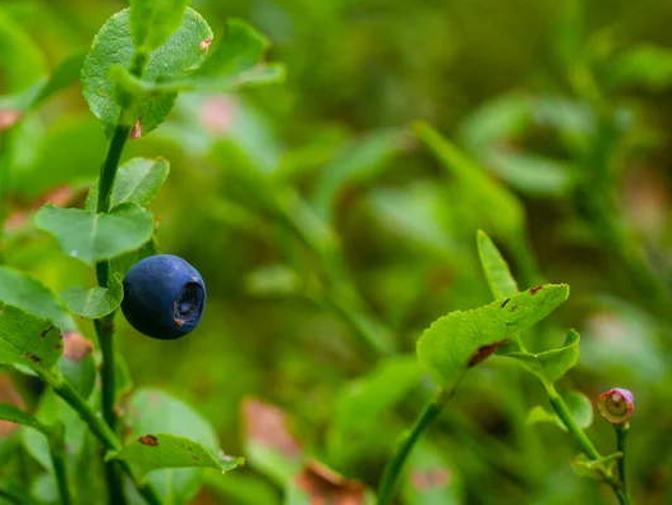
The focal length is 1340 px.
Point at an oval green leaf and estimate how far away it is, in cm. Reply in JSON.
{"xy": [482, 331], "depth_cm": 13.2}
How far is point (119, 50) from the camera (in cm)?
12.8
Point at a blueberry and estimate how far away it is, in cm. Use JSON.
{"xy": [164, 297], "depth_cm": 12.4}
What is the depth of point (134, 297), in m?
0.12
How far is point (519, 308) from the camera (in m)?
0.13
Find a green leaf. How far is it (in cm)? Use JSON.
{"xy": [213, 69], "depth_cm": 11.8}
